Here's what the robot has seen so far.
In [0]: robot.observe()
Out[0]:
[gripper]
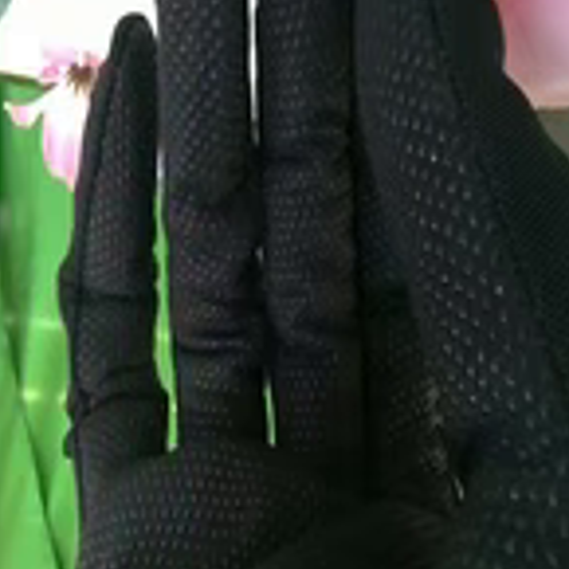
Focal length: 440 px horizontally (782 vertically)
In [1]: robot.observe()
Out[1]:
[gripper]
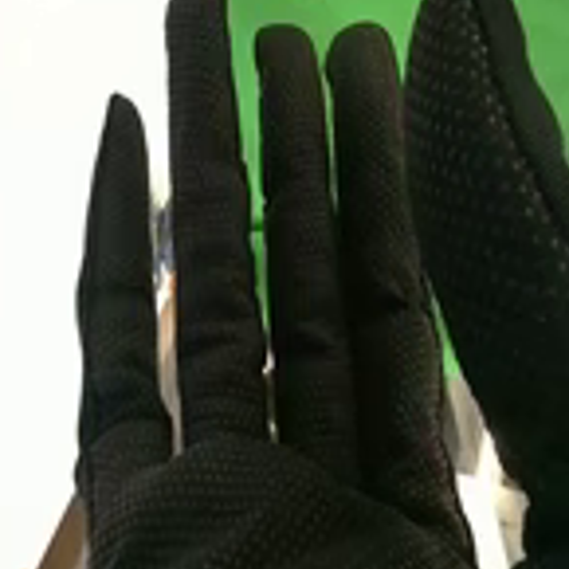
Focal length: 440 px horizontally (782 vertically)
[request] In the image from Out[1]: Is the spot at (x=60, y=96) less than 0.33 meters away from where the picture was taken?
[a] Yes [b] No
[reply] [a] Yes
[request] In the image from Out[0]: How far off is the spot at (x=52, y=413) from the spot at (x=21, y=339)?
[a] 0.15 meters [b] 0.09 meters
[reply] [a] 0.15 meters
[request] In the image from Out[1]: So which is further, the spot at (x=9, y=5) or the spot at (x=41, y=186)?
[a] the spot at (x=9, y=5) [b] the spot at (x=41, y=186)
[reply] [b] the spot at (x=41, y=186)
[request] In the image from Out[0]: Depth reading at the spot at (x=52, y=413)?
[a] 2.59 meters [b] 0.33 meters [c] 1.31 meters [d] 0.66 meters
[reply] [c] 1.31 meters
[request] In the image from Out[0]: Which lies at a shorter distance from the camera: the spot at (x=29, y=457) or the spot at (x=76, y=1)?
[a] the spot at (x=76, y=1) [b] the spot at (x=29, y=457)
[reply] [a] the spot at (x=76, y=1)
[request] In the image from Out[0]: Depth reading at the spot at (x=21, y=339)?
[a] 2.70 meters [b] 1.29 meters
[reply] [b] 1.29 meters
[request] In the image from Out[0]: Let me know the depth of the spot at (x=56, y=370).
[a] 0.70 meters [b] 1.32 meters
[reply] [b] 1.32 meters
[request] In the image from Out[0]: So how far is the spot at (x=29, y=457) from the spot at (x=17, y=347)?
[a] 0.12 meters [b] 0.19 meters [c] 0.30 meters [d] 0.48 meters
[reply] [b] 0.19 meters
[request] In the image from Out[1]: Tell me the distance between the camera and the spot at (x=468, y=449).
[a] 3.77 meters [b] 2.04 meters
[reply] [a] 3.77 meters
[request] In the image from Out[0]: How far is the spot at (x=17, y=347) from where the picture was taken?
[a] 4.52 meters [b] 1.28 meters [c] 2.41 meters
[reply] [b] 1.28 meters
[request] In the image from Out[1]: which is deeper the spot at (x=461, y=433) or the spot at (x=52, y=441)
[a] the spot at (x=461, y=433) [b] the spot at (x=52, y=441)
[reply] [a] the spot at (x=461, y=433)
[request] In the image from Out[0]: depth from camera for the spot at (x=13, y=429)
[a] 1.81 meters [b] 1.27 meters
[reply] [b] 1.27 meters
